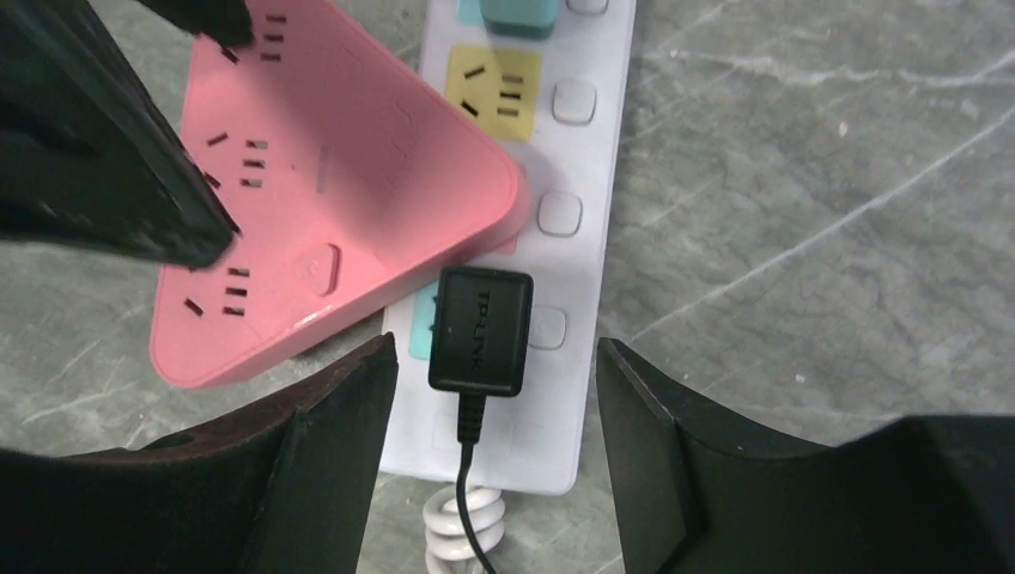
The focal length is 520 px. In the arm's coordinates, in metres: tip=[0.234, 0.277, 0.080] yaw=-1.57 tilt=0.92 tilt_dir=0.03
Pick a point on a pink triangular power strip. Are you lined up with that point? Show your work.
Pink triangular power strip: at (371, 191)
Spot straight below the gripper: (497, 349)
Offset right in the image ≈ -0.040 m
Offset up in the image ≈ 0.049 m
Image right, in the arm's axes = (cos(yaw), sin(yaw)) = (cos(-1.57), sin(-1.57)) = (0.001, -1.000)
Image up, in the arm's axes = (-sin(yaw), cos(yaw)) = (1.000, 0.001)
Move = offset right × image right + offset up × image up = -0.040 × (0.001, -1.000) + 0.049 × (1.000, 0.001) = (0.049, 0.040) m
New position = tip + move = (0.234, 0.277) + (0.049, 0.040) = (0.283, 0.317) m
Distance to move = √(0.049² + 0.040²) = 0.063 m
Lined up (within 0.02 m)? 0.063 ≥ 0.02, so no
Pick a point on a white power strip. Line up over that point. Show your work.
White power strip: at (530, 445)
Spot straight below the gripper: (497, 349)
Offset right in the image ≈ 0.009 m
Offset up in the image ≈ -0.037 m
Image right, in the arm's axes = (cos(yaw), sin(yaw)) = (cos(-1.57), sin(-1.57)) = (0.001, -1.000)
Image up, in the arm's axes = (-sin(yaw), cos(yaw)) = (1.000, 0.001)
Move = offset right × image right + offset up × image up = 0.009 × (0.001, -1.000) + (-0.037) × (1.000, 0.001) = (-0.037, -0.009) m
New position = tip + move = (0.234, 0.277) + (-0.037, -0.009) = (0.197, 0.268) m
Distance to move = √((-0.037)² + (-0.009)²) = 0.038 m
Already lined up (within 0.02 m)? 0.038 ≥ 0.02, so no
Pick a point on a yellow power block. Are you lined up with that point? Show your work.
Yellow power block: at (491, 89)
Spot straight below the gripper: (497, 349)
Offset right in the image ≈ -0.005 m
Offset up in the image ≈ 0.094 m
Image right, in the arm's axes = (cos(yaw), sin(yaw)) = (cos(-1.57), sin(-1.57)) = (0.001, -1.000)
Image up, in the arm's axes = (-sin(yaw), cos(yaw)) = (1.000, 0.001)
Move = offset right × image right + offset up × image up = -0.005 × (0.001, -1.000) + 0.094 × (1.000, 0.001) = (0.094, 0.005) m
New position = tip + move = (0.234, 0.277) + (0.094, 0.005) = (0.328, 0.282) m
Distance to move = √(0.094² + 0.005²) = 0.094 m
Lined up (within 0.02 m)? 0.094 ≥ 0.02, so no
